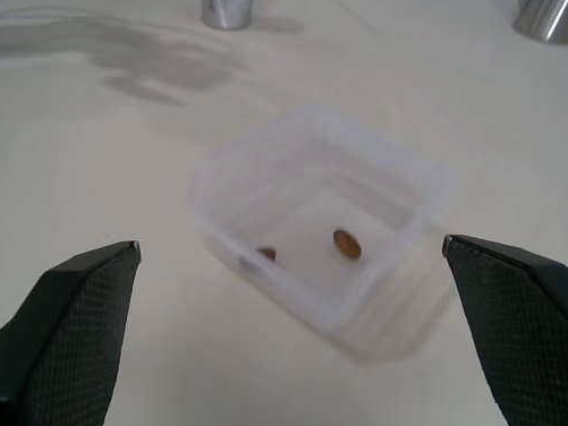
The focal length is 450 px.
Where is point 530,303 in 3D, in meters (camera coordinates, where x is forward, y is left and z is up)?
(0.075, -0.041, -0.015)

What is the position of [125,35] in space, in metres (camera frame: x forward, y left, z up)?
(0.425, 0.155, 0.173)

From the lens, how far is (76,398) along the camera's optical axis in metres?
0.066

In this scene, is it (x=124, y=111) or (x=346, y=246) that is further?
(x=124, y=111)

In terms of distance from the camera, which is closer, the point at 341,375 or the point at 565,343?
the point at 565,343

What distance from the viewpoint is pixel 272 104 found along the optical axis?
359 millimetres

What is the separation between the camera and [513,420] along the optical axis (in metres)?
0.079

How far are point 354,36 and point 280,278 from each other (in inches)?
14.49

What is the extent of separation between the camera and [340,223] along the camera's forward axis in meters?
0.268

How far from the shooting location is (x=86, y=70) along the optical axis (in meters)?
0.366

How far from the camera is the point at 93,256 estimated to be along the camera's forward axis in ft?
0.274

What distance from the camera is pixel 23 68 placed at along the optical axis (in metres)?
0.356

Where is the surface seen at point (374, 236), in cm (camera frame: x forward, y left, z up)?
(26.4, -5.3, -1.3)

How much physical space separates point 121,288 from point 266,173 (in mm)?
209

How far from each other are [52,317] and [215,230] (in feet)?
0.593

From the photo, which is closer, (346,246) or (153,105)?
(346,246)

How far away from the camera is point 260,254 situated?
23.4 centimetres

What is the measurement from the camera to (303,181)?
29.3 cm

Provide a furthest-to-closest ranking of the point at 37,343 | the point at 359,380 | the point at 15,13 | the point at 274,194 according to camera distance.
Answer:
1. the point at 15,13
2. the point at 274,194
3. the point at 359,380
4. the point at 37,343

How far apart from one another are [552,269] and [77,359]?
7.9cm

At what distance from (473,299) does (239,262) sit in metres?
0.153

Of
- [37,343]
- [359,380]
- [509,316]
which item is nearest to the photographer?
[37,343]
